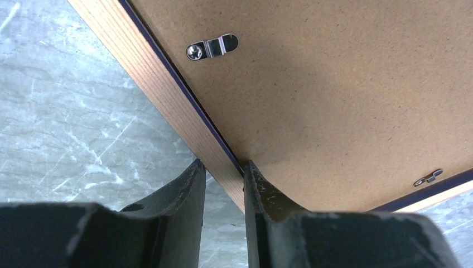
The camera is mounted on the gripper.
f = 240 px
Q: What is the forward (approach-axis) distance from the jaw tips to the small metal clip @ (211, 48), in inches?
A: 0.9in
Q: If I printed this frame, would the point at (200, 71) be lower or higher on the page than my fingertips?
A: higher
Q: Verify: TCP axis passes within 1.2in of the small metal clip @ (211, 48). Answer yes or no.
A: no
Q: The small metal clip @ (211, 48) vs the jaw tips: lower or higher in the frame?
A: higher
